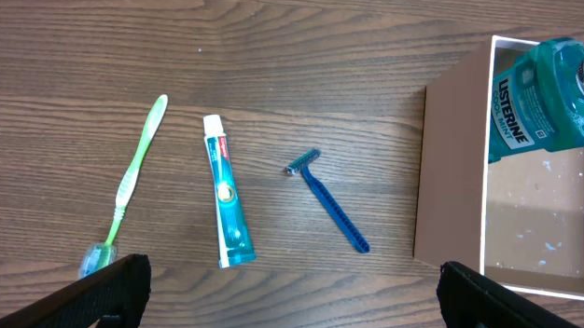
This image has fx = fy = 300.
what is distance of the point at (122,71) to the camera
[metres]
0.311
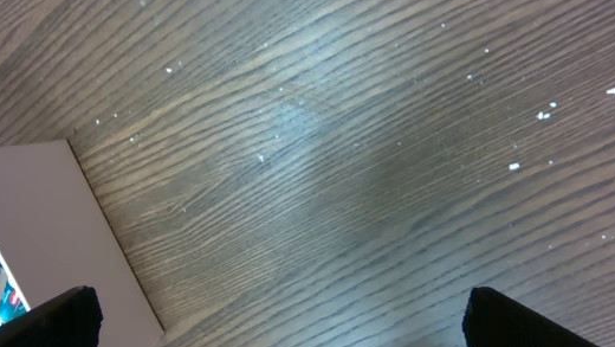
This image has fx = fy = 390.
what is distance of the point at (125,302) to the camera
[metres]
0.297
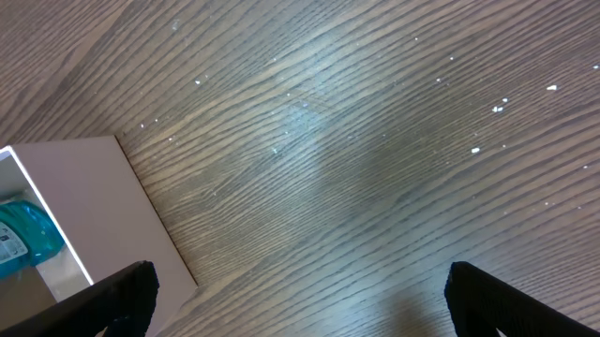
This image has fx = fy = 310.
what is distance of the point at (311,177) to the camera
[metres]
0.291
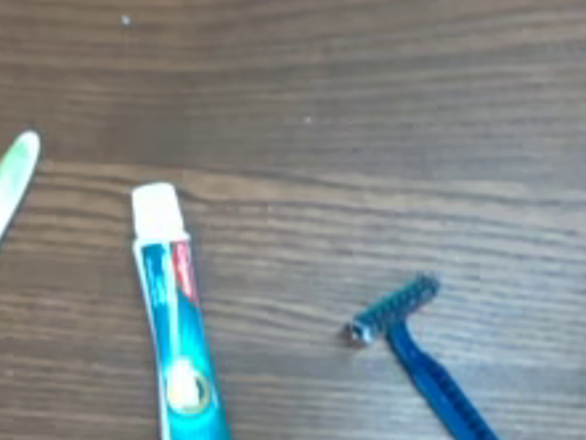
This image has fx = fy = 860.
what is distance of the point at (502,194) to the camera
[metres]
0.339
